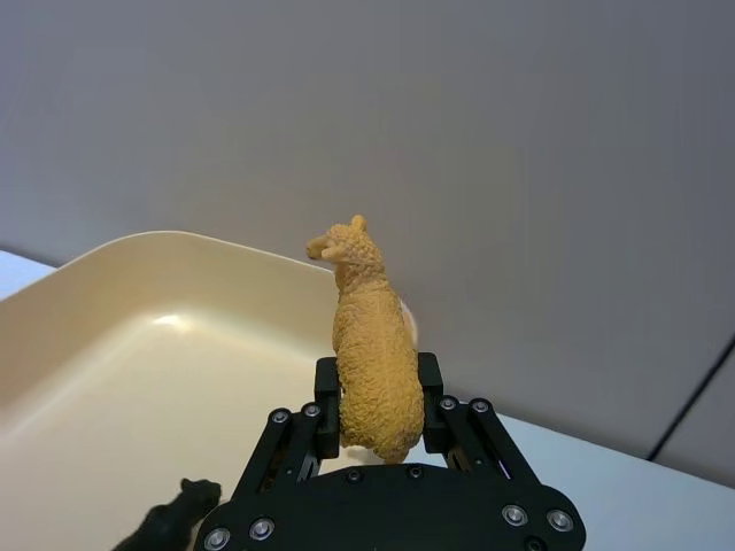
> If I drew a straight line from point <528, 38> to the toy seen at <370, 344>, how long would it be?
143 millimetres.
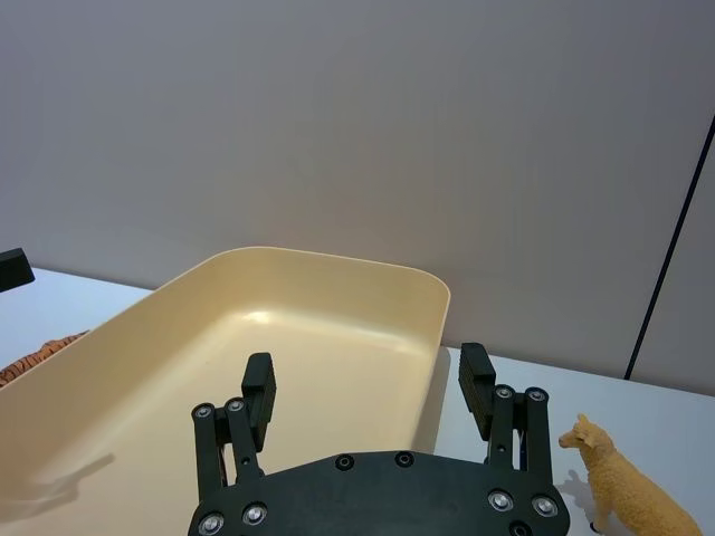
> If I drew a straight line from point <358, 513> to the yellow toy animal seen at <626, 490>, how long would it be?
220 millimetres.
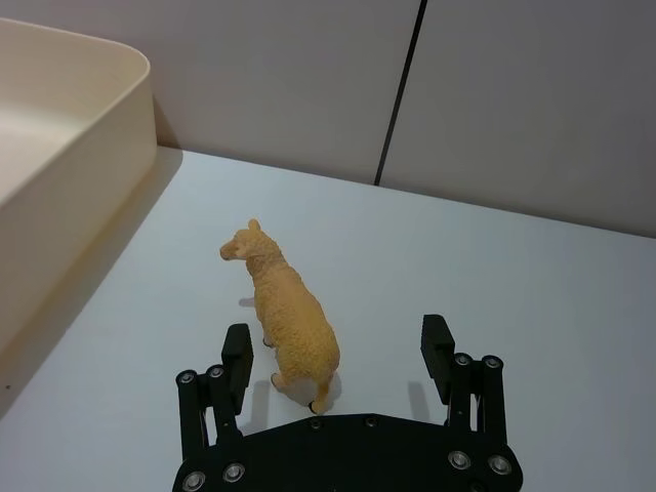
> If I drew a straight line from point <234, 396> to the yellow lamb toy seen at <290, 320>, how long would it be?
46 millimetres.
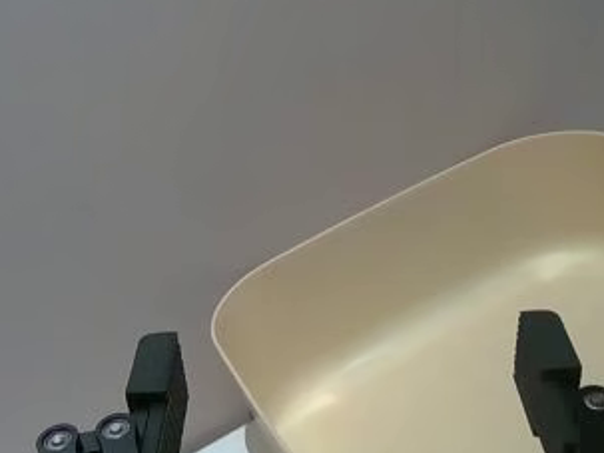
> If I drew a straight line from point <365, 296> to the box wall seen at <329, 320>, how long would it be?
24 millimetres.
